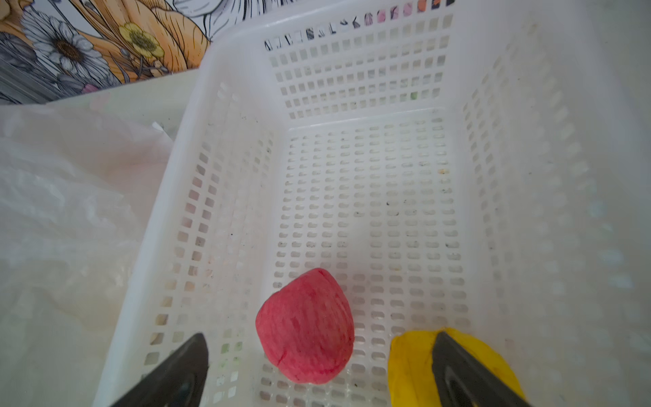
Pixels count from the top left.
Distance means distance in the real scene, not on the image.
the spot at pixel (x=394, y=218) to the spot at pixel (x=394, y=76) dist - 0.132 meters
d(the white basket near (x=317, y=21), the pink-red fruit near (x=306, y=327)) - 0.226 meters
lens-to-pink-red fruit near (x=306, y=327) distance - 0.142 meters
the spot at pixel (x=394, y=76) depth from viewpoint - 0.225 meters
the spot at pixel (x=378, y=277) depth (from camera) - 0.202 meters
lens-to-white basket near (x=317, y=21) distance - 0.194 meters
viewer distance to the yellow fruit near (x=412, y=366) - 0.131 meters
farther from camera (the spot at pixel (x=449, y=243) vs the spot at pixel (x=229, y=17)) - The spot at pixel (x=229, y=17)
